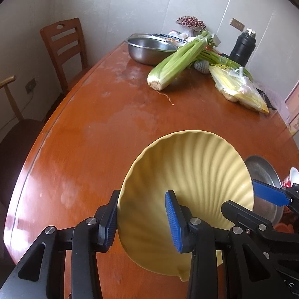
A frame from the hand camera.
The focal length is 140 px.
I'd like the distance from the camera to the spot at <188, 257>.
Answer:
4.0 inches from the camera.
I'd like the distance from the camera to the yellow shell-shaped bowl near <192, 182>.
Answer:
5.5 inches from the camera.
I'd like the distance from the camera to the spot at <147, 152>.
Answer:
4.7 inches from the camera.
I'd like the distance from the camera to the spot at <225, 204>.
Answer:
4.4 inches from the camera.
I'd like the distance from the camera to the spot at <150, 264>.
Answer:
3.5 inches from the camera.
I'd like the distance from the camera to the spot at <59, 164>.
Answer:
6.4 inches from the camera.
